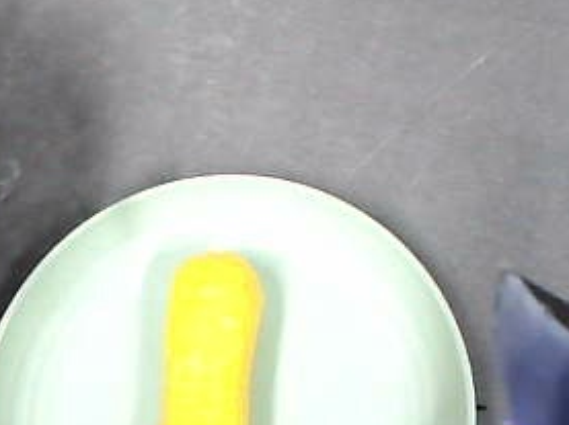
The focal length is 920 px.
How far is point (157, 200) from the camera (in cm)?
43.1
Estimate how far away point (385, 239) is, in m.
0.407
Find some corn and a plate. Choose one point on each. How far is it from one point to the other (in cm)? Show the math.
Corn: pixel (214, 313), depth ≈ 37.7 cm
Plate: pixel (364, 401), depth ≈ 38.9 cm
Offset in the image plane ≈ 7.4 cm
Depth offset = 38.9 − 37.7 = 1.2 cm
Total distance = √(offset in the image plane² + depth offset²) = √(7.4² + 1.2²) = 7.5 cm
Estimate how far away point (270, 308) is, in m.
0.415
